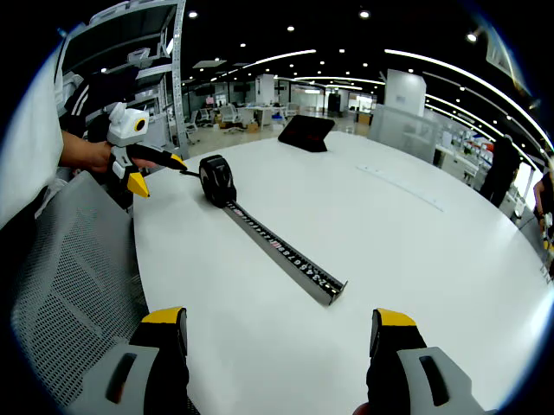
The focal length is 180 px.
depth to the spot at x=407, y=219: 0.292 m
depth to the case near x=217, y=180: 0.295 m
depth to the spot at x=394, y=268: 0.207 m
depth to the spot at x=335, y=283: 0.180 m
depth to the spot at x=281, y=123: 4.467 m
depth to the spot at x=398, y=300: 0.170 m
